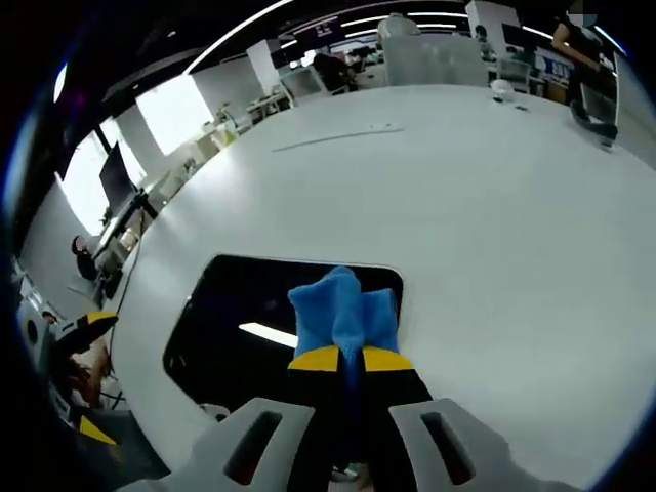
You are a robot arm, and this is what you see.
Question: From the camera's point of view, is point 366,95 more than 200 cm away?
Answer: No.

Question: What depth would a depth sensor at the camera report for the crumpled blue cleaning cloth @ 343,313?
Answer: 11.6 cm.

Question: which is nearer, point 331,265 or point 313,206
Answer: The closer one is point 331,265.

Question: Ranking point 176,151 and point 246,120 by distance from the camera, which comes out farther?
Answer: Point 176,151 is more distant.

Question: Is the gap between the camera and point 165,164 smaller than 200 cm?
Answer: No.

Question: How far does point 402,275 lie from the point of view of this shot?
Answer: 15.4 cm or so.

